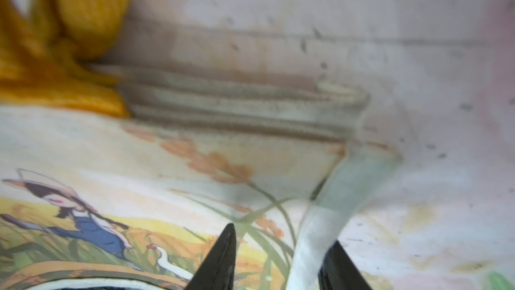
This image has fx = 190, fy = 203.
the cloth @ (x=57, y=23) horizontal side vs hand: left
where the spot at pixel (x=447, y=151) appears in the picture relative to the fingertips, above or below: above
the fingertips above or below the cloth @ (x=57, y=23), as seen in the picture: below
